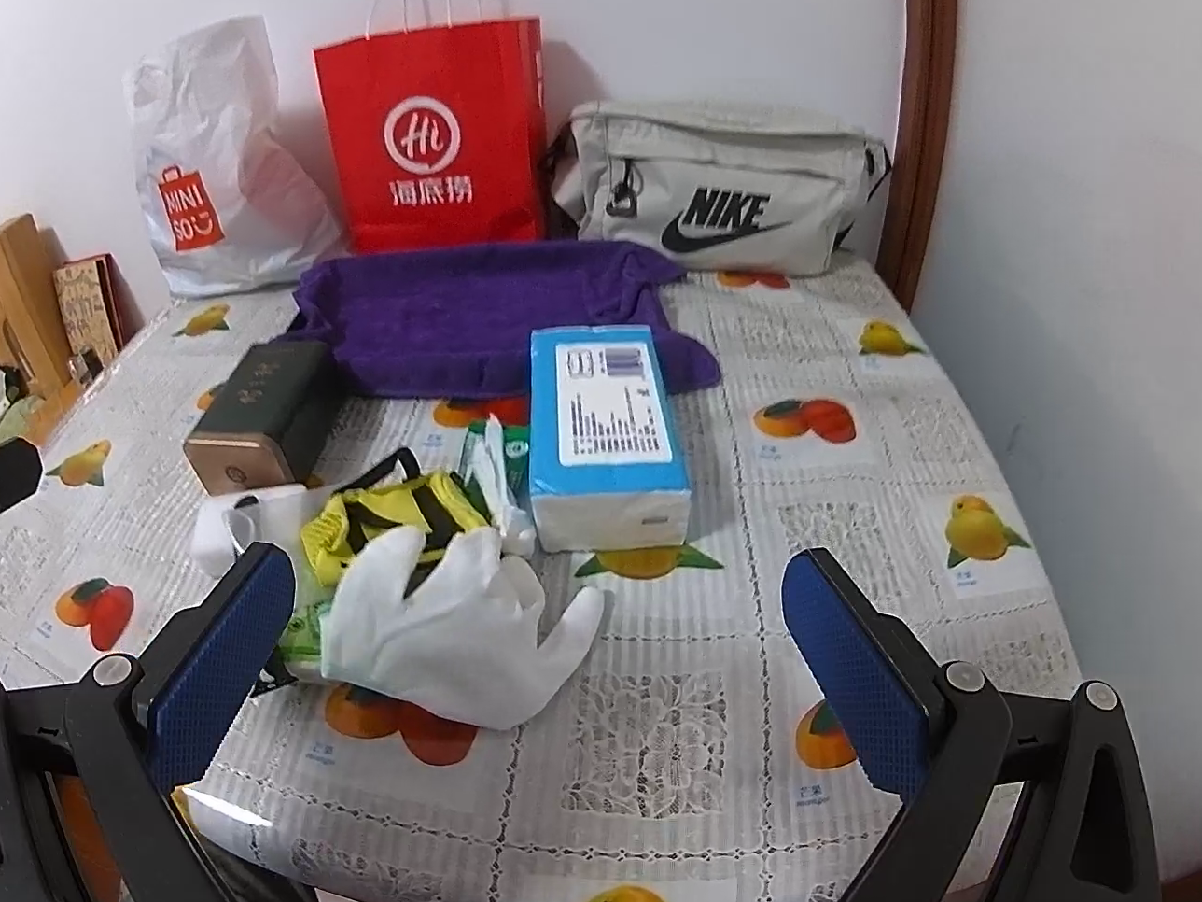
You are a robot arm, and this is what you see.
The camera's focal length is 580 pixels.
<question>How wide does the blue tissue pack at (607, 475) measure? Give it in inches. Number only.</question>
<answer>3.4</answer>
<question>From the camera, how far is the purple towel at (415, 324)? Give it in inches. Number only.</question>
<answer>21.7</answer>
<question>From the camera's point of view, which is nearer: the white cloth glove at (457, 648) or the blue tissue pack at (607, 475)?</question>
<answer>white cloth glove</answer>
